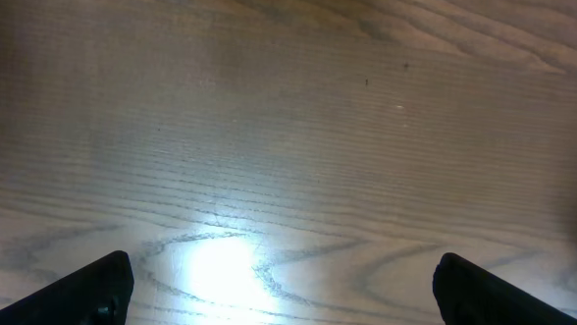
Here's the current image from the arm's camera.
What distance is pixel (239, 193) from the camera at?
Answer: 275 mm
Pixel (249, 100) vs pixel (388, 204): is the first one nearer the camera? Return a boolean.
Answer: true
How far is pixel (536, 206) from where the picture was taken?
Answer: 327 mm
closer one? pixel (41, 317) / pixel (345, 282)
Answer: pixel (41, 317)
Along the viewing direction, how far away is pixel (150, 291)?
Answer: 280 mm
